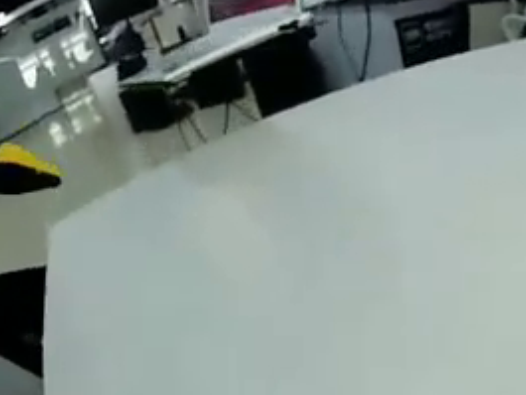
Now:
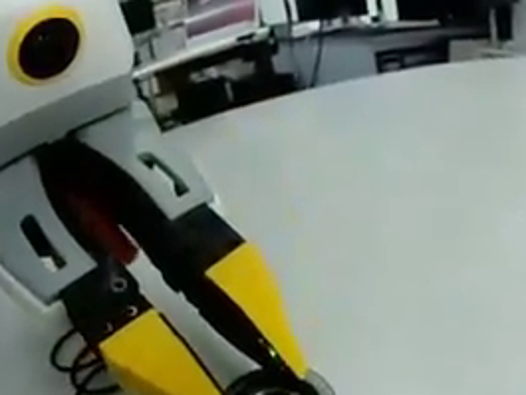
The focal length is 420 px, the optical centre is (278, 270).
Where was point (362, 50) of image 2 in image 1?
[380, 18]
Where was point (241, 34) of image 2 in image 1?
[283, 22]
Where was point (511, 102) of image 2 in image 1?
out of view
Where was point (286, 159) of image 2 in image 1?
[386, 196]
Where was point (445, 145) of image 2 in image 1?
out of view
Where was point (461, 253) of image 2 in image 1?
out of view
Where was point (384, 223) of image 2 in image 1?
out of view
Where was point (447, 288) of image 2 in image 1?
out of view
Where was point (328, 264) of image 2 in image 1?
[499, 379]
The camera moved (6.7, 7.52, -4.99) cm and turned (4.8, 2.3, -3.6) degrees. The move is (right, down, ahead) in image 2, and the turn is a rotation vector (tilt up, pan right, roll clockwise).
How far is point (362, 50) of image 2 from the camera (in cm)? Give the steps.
Match in image 1: (380, 18)
Lens distortion: too large to triangulate
Depth by eye ~ 189.8 cm
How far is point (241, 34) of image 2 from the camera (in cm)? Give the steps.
Match in image 1: (283, 22)
Lens distortion: too large to triangulate
Depth by eye ~ 62.7 cm
